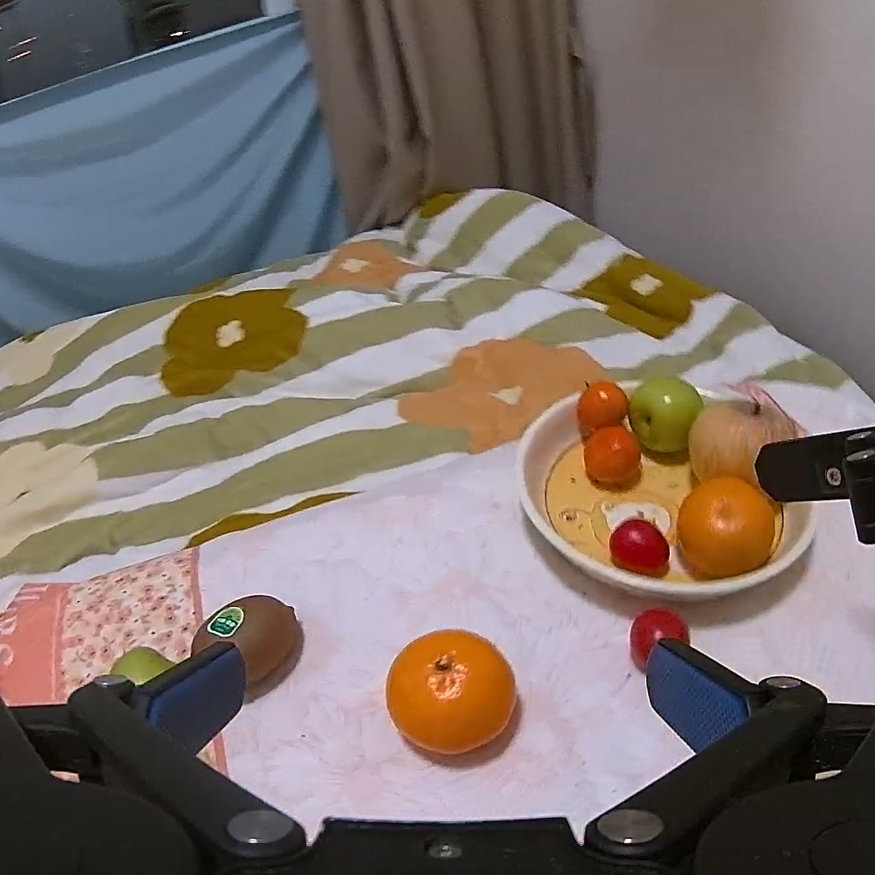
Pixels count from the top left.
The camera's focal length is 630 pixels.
Prompt: Give me the range from the camera to the kiwi.
(A) 617 mm (B) 321 mm (C) 1186 mm
Response: B

Prompt: What's the large orange near (449,684)'s width?
(A) 36 mm (B) 59 mm (C) 22 mm
Response: B

Prompt: Seen from the camera, which is farther off, the large orange near (449,684) or the green apple near (664,408)?
(A) the green apple (B) the large orange
Response: A

